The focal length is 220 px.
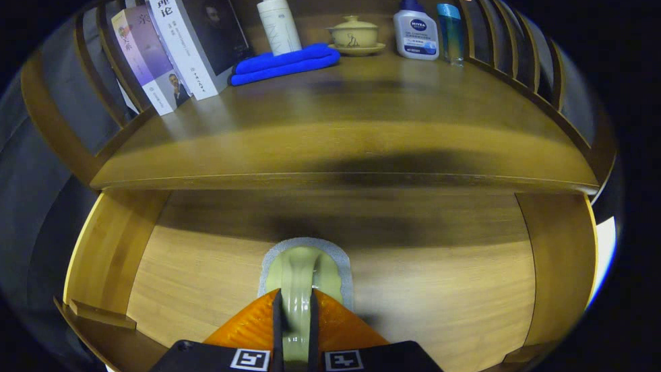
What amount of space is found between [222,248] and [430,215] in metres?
0.222

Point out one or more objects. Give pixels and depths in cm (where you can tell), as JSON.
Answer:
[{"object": "slim teal bottle", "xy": [450, 31]}, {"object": "folded blue cloth", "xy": [282, 63], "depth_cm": 21.8}, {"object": "countertop", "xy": [351, 135], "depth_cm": 12.2}, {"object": "white pump bottle", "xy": [277, 20]}, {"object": "pale green ceramic cup", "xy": [303, 268]}, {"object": "saucer", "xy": [357, 50], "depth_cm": 25.1}]

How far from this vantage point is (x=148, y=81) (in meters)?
0.174

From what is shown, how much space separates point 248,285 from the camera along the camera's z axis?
0.580 feet

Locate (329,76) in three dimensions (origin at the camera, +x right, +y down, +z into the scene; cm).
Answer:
(0.3, -13.3, 20.7)

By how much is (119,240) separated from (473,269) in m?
0.392

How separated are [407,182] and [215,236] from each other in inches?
8.36

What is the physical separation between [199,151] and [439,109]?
0.176 metres

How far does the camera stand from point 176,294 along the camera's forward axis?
168 millimetres

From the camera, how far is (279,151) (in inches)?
4.65

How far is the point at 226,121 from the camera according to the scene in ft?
0.522

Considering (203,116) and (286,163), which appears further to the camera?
(203,116)

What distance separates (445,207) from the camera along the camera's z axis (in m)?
0.210

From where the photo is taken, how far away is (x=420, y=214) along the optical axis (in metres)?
0.207

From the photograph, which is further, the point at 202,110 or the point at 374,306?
the point at 202,110

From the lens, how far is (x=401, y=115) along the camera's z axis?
0.135 metres

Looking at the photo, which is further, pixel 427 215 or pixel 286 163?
pixel 427 215

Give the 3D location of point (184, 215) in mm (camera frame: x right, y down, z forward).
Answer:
(-190, 42, 242)
